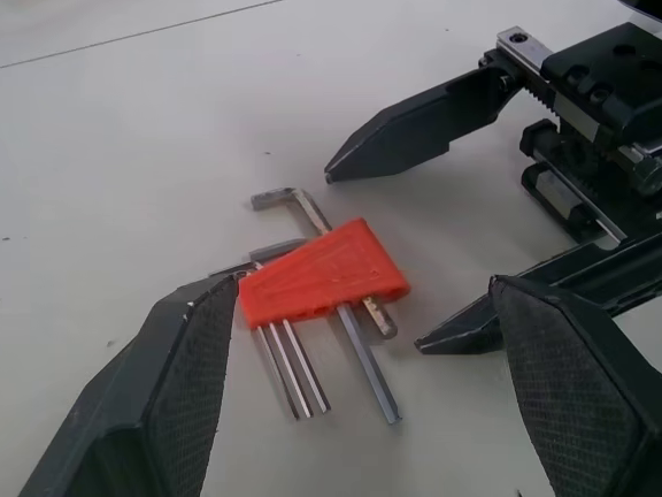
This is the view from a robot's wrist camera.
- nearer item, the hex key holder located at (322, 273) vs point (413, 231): the hex key holder located at (322, 273)
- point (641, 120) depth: 4.6 inches
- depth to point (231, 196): 6.7 inches
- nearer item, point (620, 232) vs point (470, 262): point (620, 232)
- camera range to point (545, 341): 3.2 inches
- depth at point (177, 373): 2.6 inches
